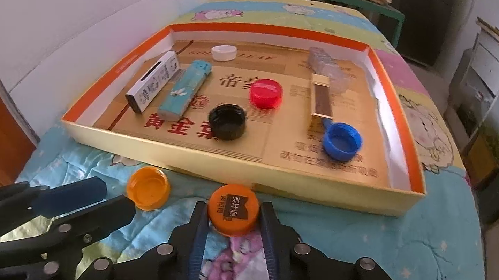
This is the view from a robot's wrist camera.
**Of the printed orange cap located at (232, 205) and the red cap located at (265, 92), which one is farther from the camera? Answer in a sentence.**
Of the red cap located at (265, 92) and the printed orange cap located at (232, 205), the one sitting further away is the red cap.

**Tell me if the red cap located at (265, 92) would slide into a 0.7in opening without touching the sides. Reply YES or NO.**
NO

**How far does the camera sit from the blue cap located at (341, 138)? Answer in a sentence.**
From the lens, the blue cap located at (341, 138) is about 6.2in away.

